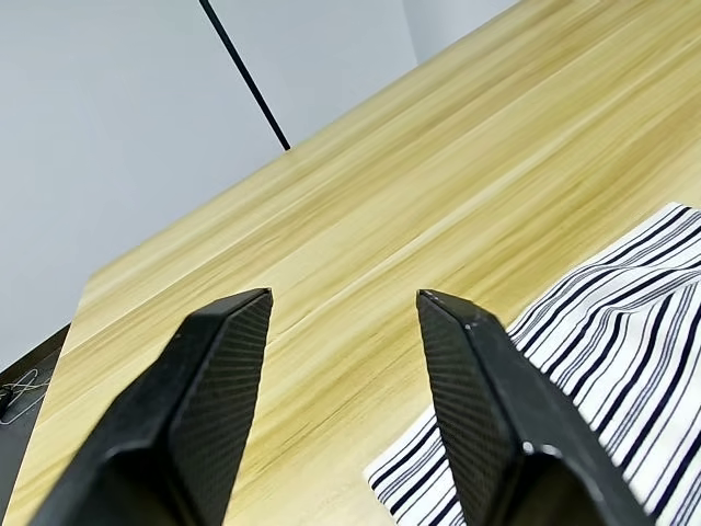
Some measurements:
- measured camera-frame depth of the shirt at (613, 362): 8.1 inches
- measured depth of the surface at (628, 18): 22.5 inches
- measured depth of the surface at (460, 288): 11.9 inches
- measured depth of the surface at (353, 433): 9.6 inches
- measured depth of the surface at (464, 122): 21.2 inches
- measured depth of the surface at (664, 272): 9.1 inches
